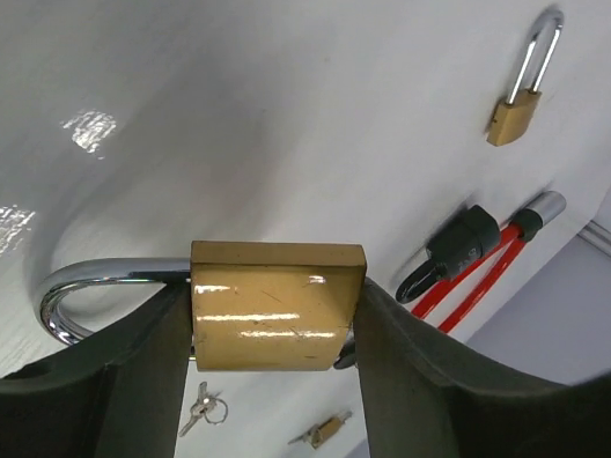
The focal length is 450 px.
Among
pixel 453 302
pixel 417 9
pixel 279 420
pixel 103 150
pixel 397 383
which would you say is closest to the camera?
pixel 397 383

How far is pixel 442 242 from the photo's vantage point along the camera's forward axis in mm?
327

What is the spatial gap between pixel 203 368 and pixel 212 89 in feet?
0.306

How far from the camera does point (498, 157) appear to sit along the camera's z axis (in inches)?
12.39

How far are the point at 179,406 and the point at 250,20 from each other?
0.108m

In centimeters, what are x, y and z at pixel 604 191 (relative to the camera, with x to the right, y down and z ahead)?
(44.7, -5.6, 68.9)

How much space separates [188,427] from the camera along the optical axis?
27.5cm

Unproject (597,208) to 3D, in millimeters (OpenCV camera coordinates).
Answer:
(484, -34, 763)

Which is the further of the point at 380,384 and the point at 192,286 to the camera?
the point at 192,286

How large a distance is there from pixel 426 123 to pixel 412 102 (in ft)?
0.077

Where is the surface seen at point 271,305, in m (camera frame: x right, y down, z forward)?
(-0.010, 0.023, 0.137)

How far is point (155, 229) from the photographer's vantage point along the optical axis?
15.3cm

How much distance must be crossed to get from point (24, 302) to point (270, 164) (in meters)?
0.095

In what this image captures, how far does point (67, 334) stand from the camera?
151 mm

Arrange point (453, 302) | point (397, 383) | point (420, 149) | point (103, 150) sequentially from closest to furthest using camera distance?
point (397, 383) → point (103, 150) → point (420, 149) → point (453, 302)

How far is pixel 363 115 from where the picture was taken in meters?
0.187

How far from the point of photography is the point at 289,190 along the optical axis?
0.188 m

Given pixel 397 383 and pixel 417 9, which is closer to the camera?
pixel 397 383

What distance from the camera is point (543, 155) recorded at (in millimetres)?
379

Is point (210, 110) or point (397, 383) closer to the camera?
point (397, 383)

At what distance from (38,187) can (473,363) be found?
0.112 meters

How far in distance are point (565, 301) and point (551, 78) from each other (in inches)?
26.08

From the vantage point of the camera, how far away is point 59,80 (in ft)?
0.337
